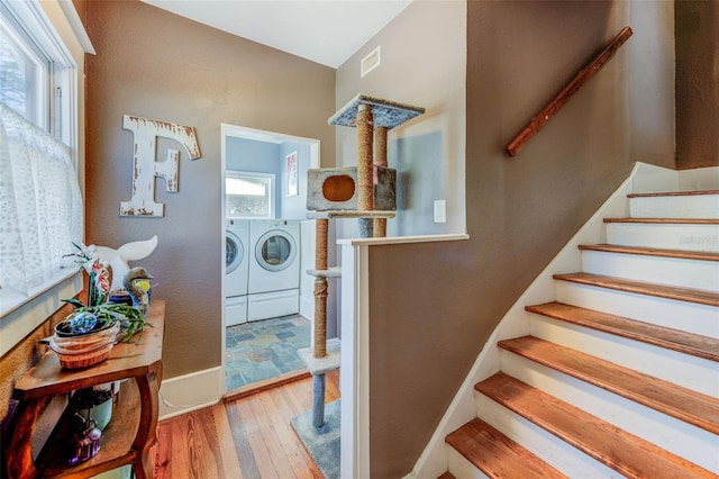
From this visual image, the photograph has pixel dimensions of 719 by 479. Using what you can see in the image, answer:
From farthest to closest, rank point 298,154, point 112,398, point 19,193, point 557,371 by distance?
point 298,154, point 557,371, point 112,398, point 19,193

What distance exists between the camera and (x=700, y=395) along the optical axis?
3.67 feet

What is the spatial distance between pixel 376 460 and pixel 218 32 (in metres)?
2.81

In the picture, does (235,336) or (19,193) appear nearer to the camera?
(19,193)

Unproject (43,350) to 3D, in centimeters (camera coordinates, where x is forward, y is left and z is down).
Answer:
(99, 108, 38)

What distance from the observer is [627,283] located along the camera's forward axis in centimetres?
159

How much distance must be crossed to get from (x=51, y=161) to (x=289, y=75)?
1.70 meters

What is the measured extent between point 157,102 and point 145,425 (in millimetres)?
1869

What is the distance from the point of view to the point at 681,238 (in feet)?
5.51

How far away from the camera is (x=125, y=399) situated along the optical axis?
48.3 inches

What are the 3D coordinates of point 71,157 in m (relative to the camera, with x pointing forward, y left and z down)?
(1.53, 1.52, -0.43)

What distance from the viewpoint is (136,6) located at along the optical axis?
1.82 m

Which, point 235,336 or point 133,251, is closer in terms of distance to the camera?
point 133,251

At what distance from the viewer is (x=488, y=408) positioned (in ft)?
4.88

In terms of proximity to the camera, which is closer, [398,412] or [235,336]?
[398,412]

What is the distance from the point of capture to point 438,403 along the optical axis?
1463 millimetres

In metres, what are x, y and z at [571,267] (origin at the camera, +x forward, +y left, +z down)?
(1.92, -1.40, 0.18)

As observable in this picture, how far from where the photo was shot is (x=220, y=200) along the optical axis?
2.10 meters

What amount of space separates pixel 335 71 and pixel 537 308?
2.48 m

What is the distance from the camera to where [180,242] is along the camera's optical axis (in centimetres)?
197

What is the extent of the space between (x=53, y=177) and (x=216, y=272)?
105 centimetres

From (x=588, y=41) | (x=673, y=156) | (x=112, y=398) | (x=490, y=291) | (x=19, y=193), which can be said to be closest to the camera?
(x=19, y=193)

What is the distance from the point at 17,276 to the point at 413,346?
1.42 metres
